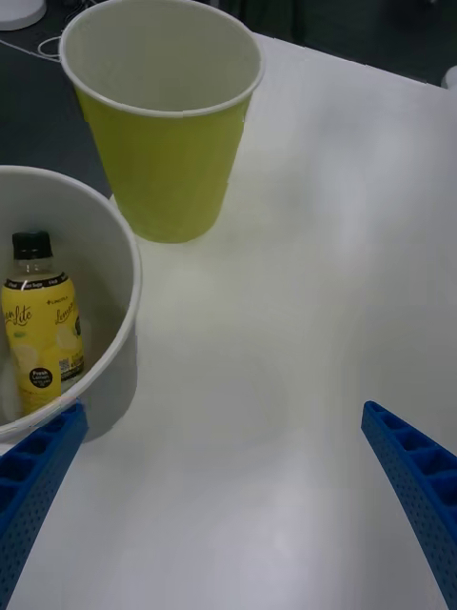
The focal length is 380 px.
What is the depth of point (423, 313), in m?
0.546
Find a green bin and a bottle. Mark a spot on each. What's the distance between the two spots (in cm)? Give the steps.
Green bin: pixel (163, 163), depth ≈ 39.7 cm
Bottle: pixel (35, 329), depth ≈ 32.9 cm
Difference across the image ≈ 20.0 cm
Depth difference = 39.7 - 32.9 = 6.8 cm
Total distance = sqrt(difference across the image^2 + depth difference^2) = sqrt(20.0^2 + 6.8^2) = 21.1 cm
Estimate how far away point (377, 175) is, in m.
0.669
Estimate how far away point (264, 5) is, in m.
2.451
